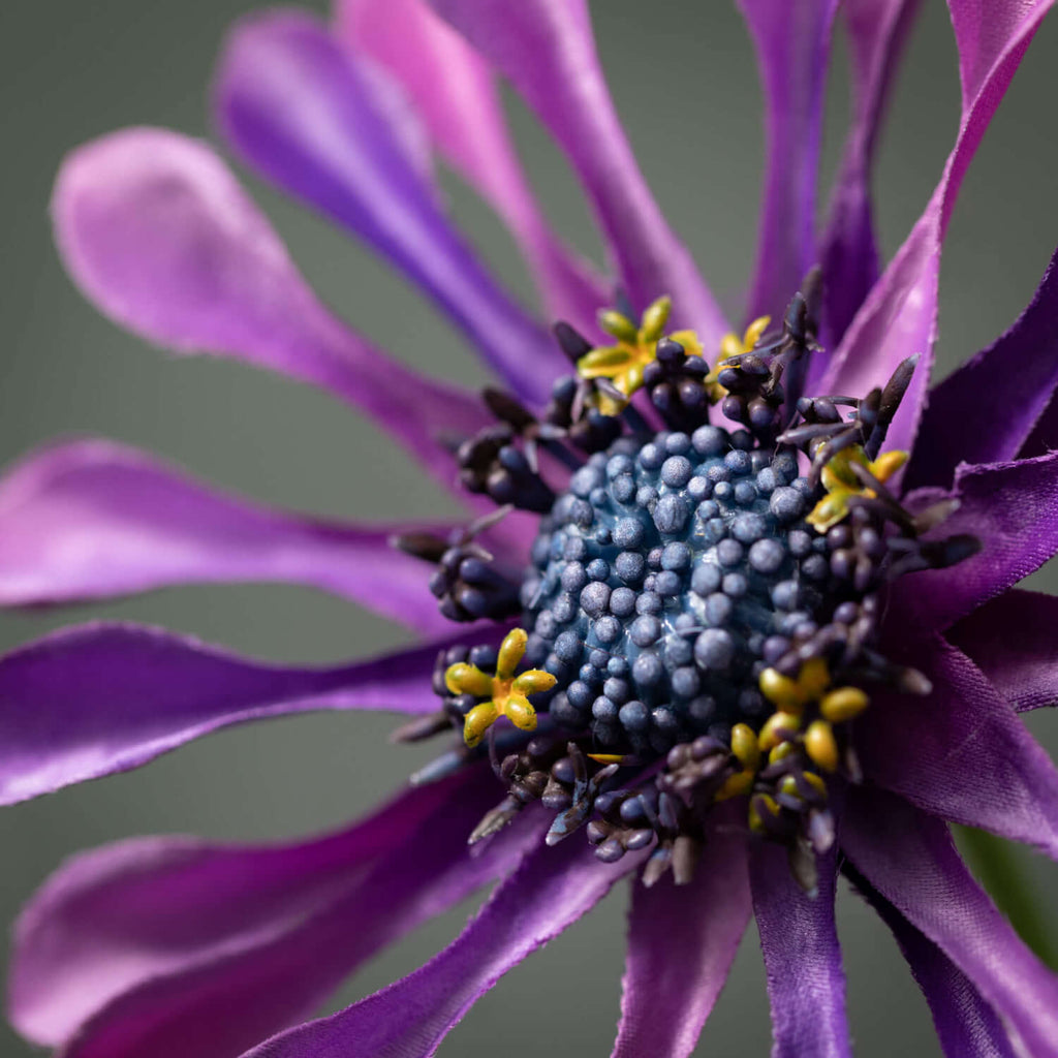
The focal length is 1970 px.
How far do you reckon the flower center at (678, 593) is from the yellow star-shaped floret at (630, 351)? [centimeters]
0.6 cm
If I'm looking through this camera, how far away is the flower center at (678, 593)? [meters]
0.040 m
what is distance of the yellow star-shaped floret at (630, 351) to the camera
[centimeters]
4.4 cm
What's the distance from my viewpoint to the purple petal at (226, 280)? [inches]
2.0 in
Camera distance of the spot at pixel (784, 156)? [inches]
1.8 in
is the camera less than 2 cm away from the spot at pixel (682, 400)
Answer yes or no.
no
